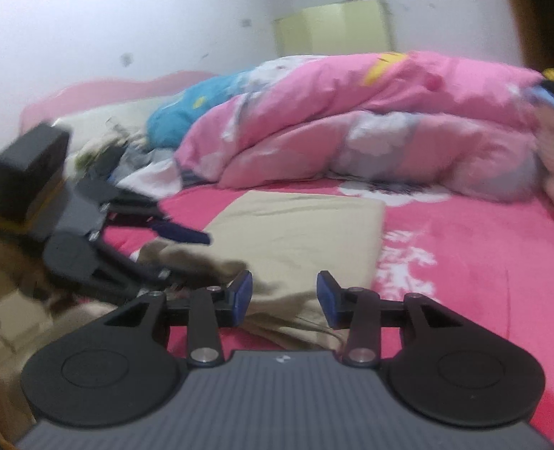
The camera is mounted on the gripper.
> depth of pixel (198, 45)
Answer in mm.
1555
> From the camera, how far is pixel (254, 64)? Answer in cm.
201.8
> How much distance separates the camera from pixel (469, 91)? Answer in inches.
15.2
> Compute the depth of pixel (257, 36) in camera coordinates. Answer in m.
2.005
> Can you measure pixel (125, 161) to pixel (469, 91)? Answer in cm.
103.5
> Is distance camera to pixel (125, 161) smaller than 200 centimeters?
yes
